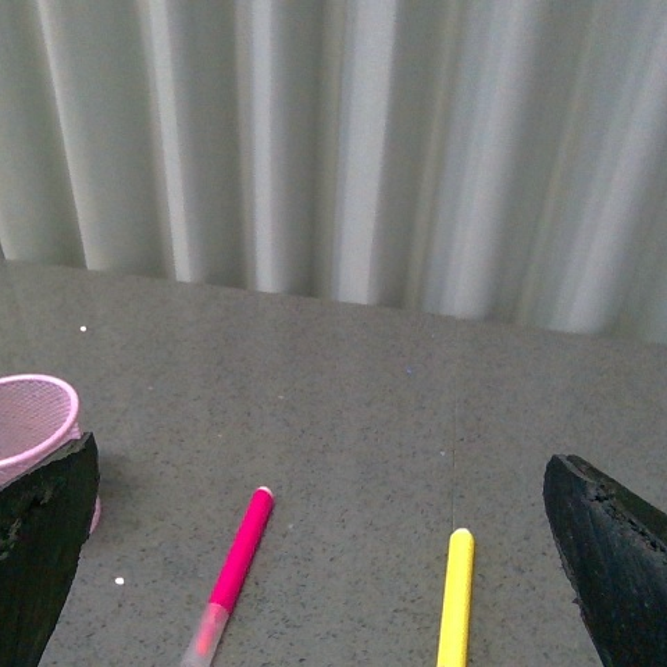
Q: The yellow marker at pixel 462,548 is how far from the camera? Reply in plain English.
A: 361 millimeters or so.
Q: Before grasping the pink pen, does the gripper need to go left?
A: Yes
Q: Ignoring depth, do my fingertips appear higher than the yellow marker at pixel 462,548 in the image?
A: Yes.
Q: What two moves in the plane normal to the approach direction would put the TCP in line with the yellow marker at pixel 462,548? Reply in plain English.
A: You'd go 112 millimeters right and 229 millimeters down.
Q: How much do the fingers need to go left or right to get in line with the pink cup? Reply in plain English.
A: Should be 200 millimeters left.
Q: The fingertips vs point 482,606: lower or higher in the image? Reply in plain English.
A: In the image, the fingertips appear higher than point 482,606.
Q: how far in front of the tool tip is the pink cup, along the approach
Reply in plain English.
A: 227 millimeters or so.
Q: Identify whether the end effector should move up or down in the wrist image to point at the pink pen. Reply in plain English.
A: Move the hand down.
